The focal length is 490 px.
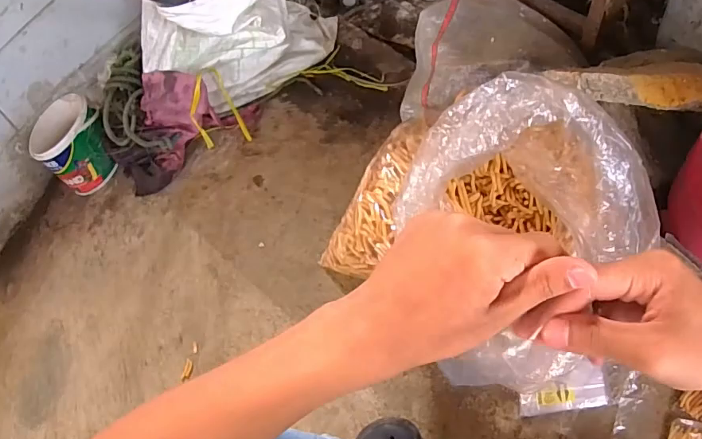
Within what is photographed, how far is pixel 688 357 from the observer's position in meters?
0.19

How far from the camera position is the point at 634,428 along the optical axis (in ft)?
2.07

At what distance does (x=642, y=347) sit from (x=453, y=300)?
0.10 meters

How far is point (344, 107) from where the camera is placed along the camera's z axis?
1.05 m

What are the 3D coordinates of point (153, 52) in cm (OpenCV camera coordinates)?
(-44.6, -37.1, 97.4)

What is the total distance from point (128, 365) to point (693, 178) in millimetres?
1067

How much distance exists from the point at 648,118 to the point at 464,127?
0.45 meters

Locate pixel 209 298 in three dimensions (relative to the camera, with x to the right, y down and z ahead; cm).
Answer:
(-27.3, 14.3, 90.0)

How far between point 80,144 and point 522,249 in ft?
3.47

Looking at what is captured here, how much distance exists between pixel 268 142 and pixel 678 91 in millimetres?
804

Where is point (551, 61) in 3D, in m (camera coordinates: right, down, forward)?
(0.363, -0.308, 0.834)

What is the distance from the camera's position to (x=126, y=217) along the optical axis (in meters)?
1.04

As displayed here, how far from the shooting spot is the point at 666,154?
0.78 m

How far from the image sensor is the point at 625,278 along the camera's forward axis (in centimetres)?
22.4

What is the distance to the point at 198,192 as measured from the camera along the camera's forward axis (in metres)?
1.02

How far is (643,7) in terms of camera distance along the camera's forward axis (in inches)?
42.23

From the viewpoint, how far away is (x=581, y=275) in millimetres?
225

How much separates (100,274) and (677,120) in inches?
49.21
